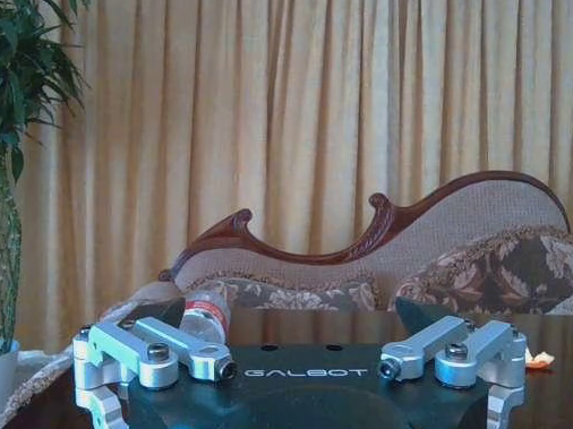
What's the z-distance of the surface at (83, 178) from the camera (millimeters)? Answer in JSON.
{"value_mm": 2283}

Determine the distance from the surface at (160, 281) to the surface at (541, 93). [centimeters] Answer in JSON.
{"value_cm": 218.8}

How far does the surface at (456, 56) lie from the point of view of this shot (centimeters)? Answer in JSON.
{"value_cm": 240.5}

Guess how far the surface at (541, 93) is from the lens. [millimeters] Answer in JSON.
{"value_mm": 2421}

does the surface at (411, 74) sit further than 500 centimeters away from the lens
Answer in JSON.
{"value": false}

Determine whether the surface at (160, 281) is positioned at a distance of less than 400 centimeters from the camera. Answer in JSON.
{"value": true}

